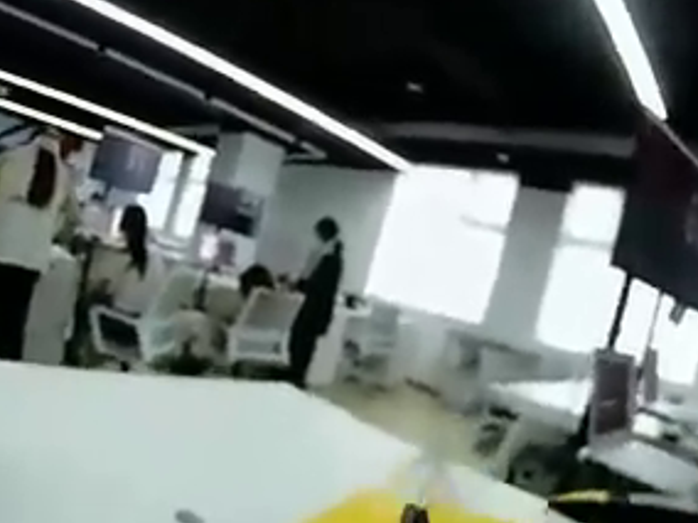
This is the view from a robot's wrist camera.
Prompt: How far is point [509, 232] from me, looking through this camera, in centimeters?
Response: That's 496.1 cm.

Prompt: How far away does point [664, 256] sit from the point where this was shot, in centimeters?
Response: Close to 99.6 cm.

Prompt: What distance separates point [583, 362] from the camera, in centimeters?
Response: Looks like 413.3 cm.

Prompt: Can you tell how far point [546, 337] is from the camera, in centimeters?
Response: It's roughly 444.8 cm from the lens.

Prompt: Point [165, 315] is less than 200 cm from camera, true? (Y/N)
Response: N

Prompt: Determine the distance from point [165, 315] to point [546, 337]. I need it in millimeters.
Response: roughly 3312 mm

